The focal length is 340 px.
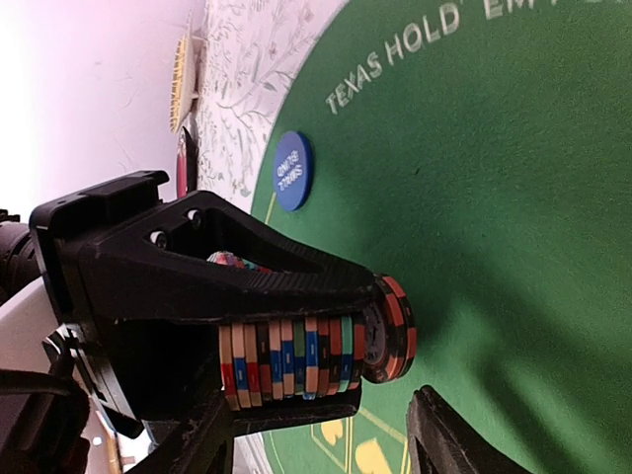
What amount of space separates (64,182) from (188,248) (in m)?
0.726

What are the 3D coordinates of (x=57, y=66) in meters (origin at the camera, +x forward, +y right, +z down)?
(0.469, -0.512, -0.332)

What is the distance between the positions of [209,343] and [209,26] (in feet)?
1.667

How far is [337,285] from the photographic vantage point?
0.090 meters

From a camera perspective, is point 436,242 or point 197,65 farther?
point 197,65

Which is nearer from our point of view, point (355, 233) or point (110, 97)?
point (355, 233)

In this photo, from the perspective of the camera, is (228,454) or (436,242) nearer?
(228,454)

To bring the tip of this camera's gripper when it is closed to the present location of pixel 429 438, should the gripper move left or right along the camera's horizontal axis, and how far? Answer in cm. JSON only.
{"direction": "right", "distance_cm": 2.9}

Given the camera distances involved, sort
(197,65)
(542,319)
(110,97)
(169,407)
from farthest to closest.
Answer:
(110,97), (197,65), (169,407), (542,319)

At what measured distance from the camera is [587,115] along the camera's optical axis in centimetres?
6.1

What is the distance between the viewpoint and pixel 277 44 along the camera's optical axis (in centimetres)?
22.2

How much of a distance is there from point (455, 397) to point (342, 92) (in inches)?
5.52

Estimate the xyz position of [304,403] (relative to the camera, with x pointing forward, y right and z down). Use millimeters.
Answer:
(106, -4, 57)

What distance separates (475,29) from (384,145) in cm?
5.8

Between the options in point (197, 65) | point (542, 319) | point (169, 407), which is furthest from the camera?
point (197, 65)

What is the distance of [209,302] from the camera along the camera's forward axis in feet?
0.265

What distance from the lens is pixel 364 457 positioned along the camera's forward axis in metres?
0.151

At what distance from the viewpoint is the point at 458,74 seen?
95 millimetres

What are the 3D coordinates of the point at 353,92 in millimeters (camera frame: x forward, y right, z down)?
(145, 16, -66)

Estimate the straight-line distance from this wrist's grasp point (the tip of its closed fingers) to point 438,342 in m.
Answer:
0.047

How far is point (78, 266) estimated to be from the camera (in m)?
0.074

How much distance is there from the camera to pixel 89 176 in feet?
2.043

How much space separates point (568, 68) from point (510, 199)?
0.134 ft

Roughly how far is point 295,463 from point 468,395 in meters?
0.201

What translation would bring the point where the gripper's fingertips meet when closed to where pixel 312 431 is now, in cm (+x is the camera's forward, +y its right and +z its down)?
(10.9, -0.5, 8.0)

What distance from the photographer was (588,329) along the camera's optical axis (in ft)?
0.210

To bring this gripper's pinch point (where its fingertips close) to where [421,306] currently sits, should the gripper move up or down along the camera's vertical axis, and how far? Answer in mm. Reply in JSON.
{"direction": "up", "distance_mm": 26}
